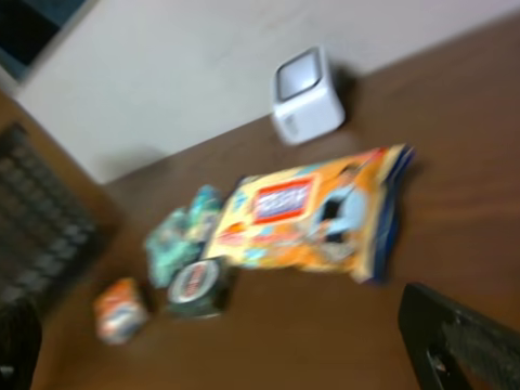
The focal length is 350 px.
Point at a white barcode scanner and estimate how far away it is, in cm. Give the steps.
Pixel: (308, 115)
Endpoints: (273, 106), (332, 86)
Span in the image = sqrt((332 - 273)**2 + (106 - 86)**2) = 62 px
Real span ~ 8.5 cm
Depth = focal length * real span / span in the image = 350 * 8.5 / 62 = 48.0 cm
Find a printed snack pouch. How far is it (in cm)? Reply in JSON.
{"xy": [308, 218], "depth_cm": 31.4}
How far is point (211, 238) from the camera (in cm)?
42.7
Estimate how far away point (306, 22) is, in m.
0.538
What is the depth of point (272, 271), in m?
0.358
